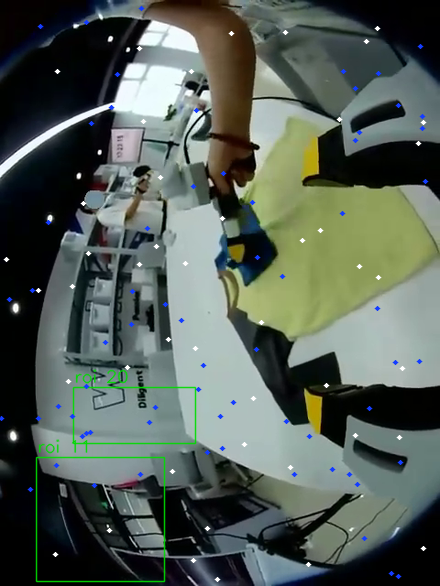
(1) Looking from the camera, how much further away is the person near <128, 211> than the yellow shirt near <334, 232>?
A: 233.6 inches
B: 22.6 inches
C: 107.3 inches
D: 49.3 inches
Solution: D
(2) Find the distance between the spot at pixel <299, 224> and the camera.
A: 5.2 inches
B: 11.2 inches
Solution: B
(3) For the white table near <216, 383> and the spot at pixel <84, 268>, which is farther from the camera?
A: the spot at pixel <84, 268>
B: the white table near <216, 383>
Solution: A
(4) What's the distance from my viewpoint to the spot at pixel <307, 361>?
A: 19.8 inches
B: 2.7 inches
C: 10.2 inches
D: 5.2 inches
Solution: C
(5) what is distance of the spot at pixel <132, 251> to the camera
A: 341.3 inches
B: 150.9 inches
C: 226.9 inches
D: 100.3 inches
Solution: D
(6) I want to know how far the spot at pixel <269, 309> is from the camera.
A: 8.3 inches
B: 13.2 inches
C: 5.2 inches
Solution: B
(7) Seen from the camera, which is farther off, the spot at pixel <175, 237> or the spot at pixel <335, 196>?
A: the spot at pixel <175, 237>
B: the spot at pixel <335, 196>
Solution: A
